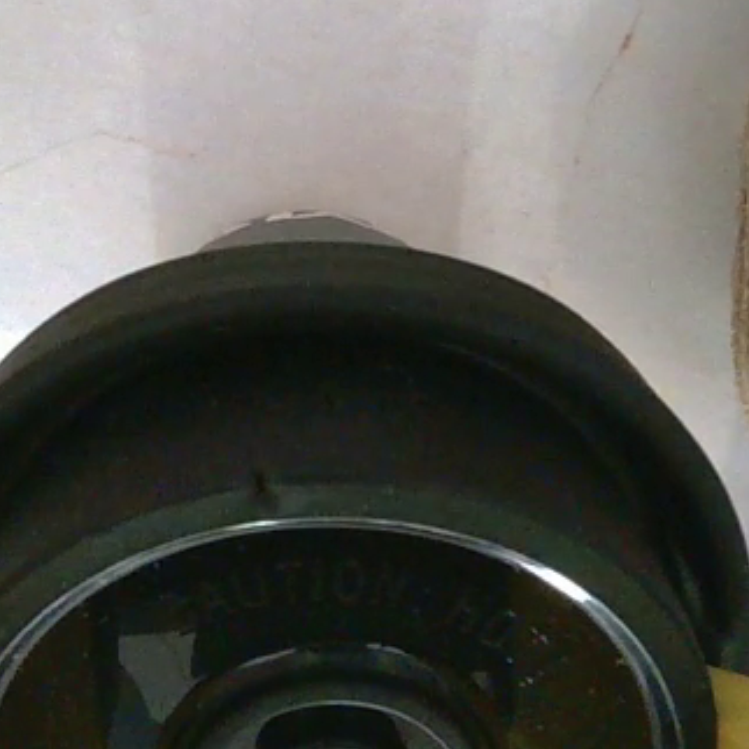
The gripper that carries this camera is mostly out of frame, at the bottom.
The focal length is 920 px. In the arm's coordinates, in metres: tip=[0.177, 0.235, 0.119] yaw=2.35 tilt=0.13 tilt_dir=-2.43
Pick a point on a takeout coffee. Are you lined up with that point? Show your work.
Takeout coffee: pixel (322, 459)
Going straight down, the gripper lands at: (329, 713)
Gap right in the image ≈ -0.001 m
Gap up in the image ≈ 0.035 m
Image right, in the arm's axes = (cos(yaw), sin(yaw)) = (cos(2.35), sin(2.35)) = (-0.703, 0.711)
Image up, in the arm's axes = (-sin(yaw), cos(yaw)) = (-0.711, -0.703)
Move = gap right × image right + gap up × image up = -0.001 × (-0.703, 0.711) + 0.035 × (-0.711, -0.703) = (-0.024, -0.025) m
Goal = tip + move = (0.177, 0.235) + (-0.024, -0.025) = (0.153, 0.210) m
Distance to move = √((-0.024)² + (-0.025)²) = 0.035 m
Lined up (within 0.02 m)? 0.035 ≥ 0.02, so no
